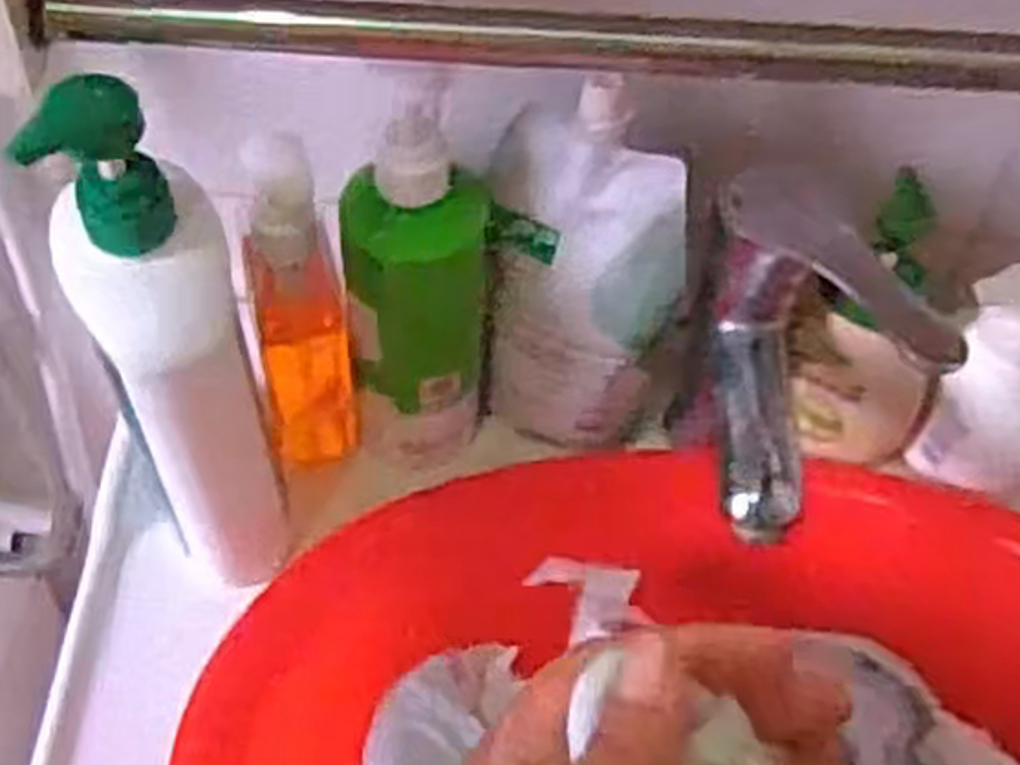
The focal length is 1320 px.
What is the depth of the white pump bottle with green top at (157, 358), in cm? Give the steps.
Edges: (57, 80), (288, 559)
Real size ≈ 21.3 cm
Size in the image = sqrt((288 - 57)^2 + (559 - 80)^2) = 532 px
Distance from the camera = focal length * real size / size in the image = 1320 * 21.3 / 532 = 52.8 cm
